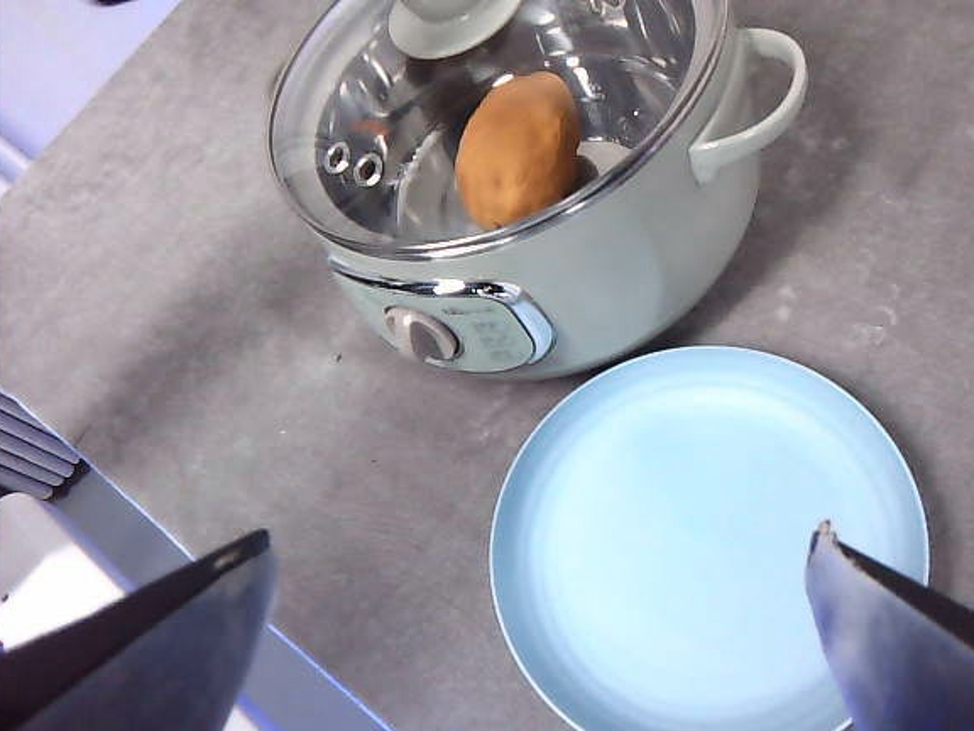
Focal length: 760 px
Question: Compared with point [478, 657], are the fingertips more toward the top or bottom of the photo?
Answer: Top

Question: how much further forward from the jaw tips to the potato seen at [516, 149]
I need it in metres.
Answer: 0.298 metres

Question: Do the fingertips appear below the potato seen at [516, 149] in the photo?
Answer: Yes

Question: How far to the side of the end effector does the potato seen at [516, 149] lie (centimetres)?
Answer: Left: 1.4 centimetres

